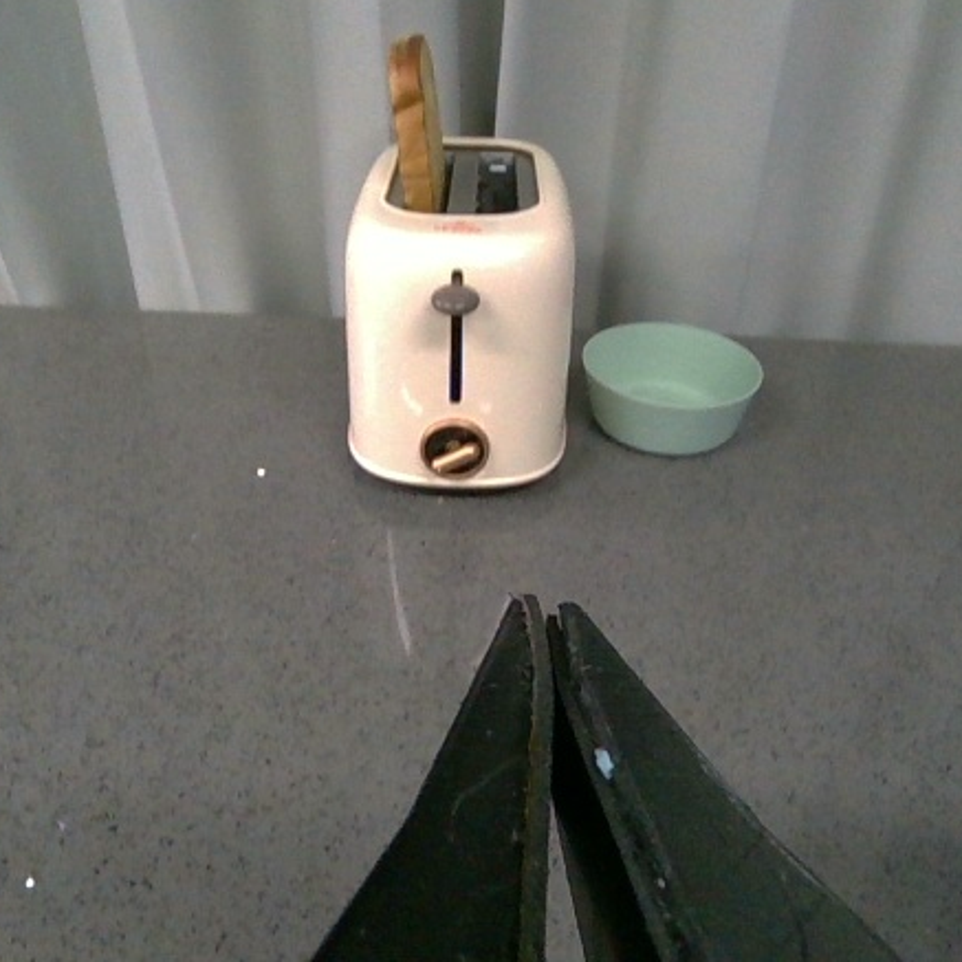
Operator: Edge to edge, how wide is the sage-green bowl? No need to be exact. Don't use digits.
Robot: twelve centimetres
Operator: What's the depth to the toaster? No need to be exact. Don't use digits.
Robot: forty-six centimetres
